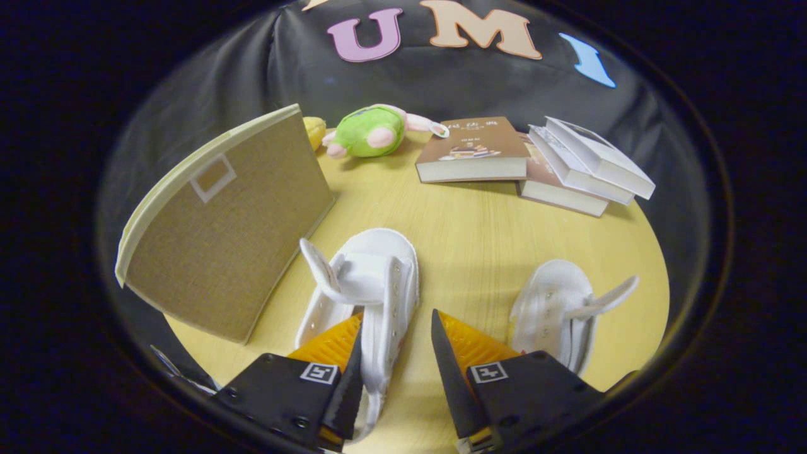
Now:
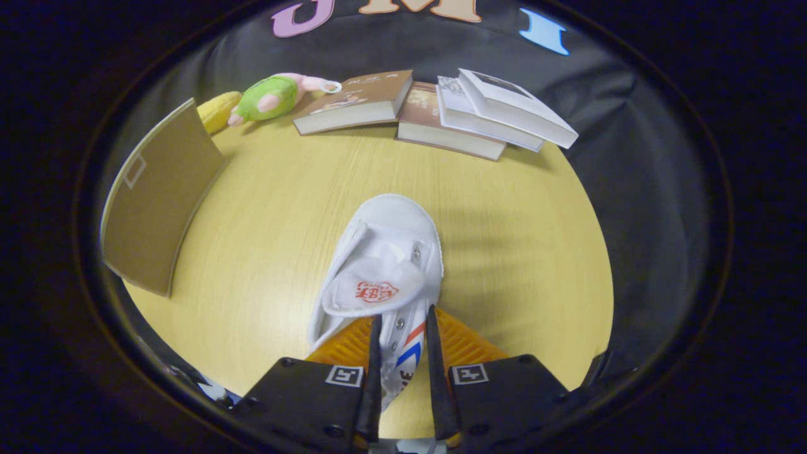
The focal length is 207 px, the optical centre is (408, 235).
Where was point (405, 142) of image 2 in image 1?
[528, 200]
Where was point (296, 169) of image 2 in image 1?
[432, 221]
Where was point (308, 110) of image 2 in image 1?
[426, 154]
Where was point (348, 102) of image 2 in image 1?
[479, 153]
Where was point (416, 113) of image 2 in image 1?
[536, 170]
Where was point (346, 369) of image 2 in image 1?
on the gripper
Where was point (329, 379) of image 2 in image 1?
on the gripper
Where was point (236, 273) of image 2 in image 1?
hidden
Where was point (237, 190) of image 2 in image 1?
[355, 235]
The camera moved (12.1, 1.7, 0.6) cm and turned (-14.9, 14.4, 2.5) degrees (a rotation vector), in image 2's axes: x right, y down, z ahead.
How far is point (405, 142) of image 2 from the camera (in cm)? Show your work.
In image 1: (528, 200)
Lens distortion: too large to triangulate
Estimated depth ≈ 29.3 cm
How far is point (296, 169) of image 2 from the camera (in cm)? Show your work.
In image 1: (432, 221)
Lens distortion: too large to triangulate
Estimated depth ≈ 25.0 cm
